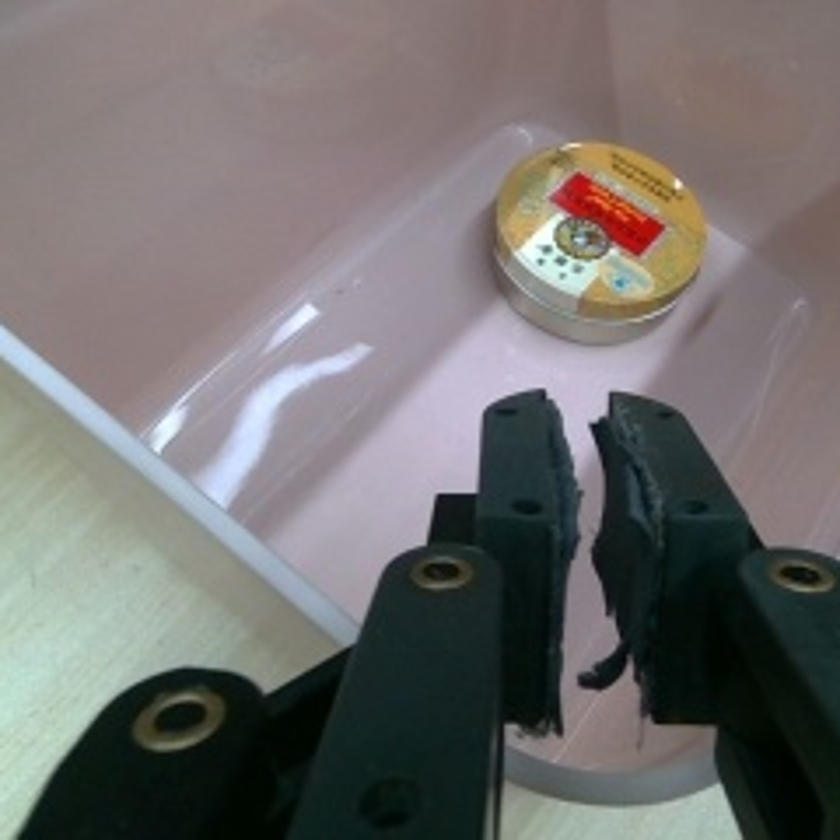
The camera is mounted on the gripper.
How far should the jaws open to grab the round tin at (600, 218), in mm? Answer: 66 mm
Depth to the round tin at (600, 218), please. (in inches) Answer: 9.5 in
